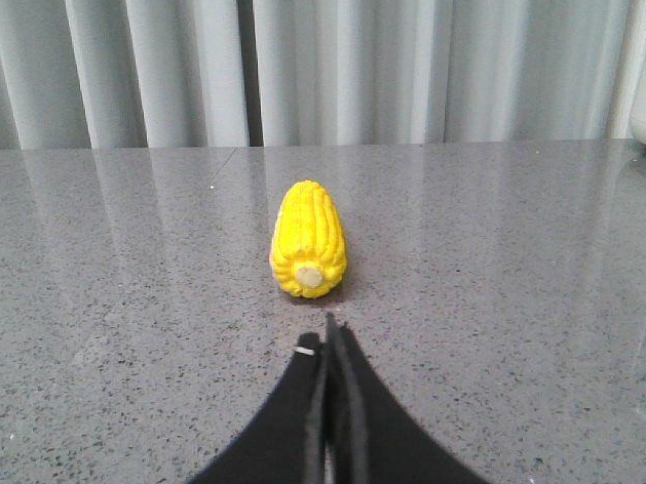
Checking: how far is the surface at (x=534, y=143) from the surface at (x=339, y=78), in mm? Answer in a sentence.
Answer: A straight line from the surface at (x=534, y=143) to the surface at (x=339, y=78) would be 300 mm long.
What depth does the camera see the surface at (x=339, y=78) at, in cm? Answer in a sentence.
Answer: The camera is separated from the surface at (x=339, y=78) by 70.1 cm.
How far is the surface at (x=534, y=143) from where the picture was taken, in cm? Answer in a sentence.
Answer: The camera is separated from the surface at (x=534, y=143) by 74.0 cm.
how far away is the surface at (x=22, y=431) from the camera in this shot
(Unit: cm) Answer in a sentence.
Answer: The estimated depth of the surface at (x=22, y=431) from the camera is 23.4 cm.
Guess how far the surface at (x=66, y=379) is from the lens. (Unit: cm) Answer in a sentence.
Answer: In camera coordinates, the surface at (x=66, y=379) has a depth of 26.7 cm.
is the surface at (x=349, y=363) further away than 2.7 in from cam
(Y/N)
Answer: Y
